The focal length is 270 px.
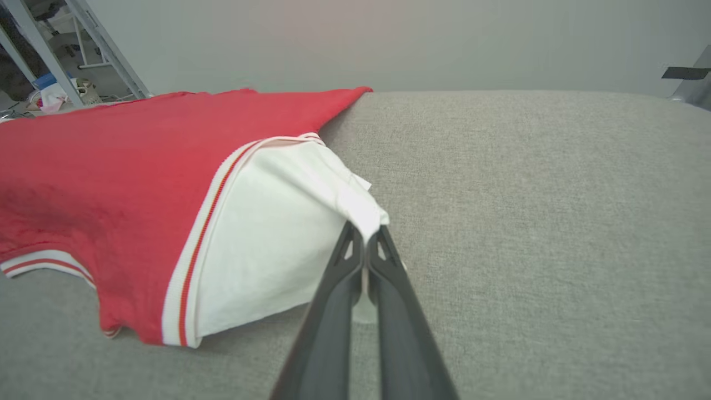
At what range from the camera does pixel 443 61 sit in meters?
0.502

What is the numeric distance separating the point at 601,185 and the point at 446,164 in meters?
0.113

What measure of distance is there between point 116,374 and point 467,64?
603 mm

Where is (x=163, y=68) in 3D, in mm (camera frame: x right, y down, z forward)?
(-478, -330, 665)

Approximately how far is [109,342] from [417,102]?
0.337 m

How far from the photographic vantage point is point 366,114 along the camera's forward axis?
29.9 cm

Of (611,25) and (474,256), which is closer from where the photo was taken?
(474,256)

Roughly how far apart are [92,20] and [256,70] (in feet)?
1.397

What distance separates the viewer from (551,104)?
0.276 metres

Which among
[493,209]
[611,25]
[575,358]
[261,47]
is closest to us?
[575,358]

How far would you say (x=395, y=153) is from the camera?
0.244 m

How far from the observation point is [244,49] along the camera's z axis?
1.886 ft

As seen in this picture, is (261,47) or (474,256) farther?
(261,47)

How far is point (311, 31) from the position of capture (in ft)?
1.686

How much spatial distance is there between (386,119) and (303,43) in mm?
361

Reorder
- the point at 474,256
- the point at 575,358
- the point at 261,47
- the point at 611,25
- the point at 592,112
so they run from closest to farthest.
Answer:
the point at 575,358
the point at 474,256
the point at 592,112
the point at 611,25
the point at 261,47

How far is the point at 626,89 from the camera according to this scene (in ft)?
1.518

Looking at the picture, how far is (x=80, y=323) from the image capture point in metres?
0.175

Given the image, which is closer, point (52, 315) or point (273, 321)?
point (273, 321)

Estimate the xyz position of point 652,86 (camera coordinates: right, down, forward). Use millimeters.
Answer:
(523, -200, 448)

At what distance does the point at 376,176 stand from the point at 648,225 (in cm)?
18.7

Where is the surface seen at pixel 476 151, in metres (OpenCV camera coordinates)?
(0.105, -0.041, 0.235)

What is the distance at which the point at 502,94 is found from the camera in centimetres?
30.4
